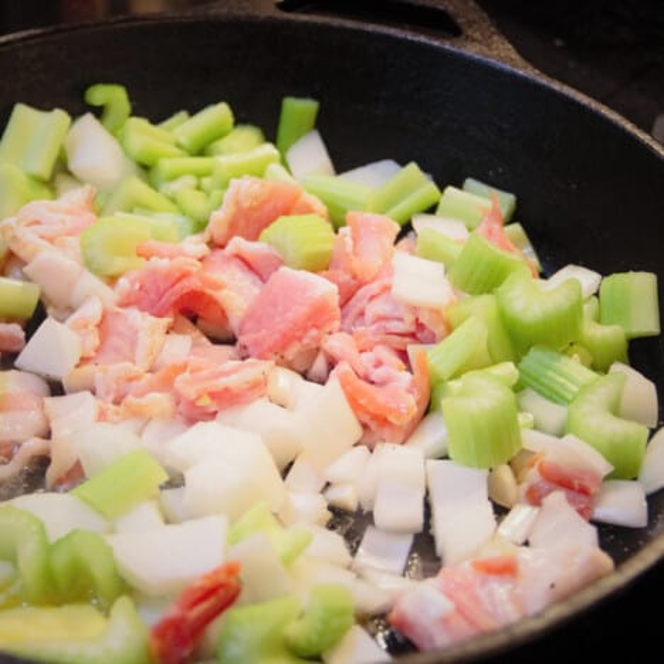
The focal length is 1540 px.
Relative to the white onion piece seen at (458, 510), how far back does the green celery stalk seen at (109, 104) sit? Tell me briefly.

10.5 centimetres.

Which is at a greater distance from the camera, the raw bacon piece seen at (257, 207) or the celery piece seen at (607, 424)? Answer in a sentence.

The raw bacon piece lies farther out.

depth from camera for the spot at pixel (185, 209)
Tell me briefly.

48.6 centimetres or so.

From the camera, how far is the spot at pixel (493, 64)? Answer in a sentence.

That's 48.4 centimetres.

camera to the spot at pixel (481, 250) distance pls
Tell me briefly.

45.1 centimetres from the camera.

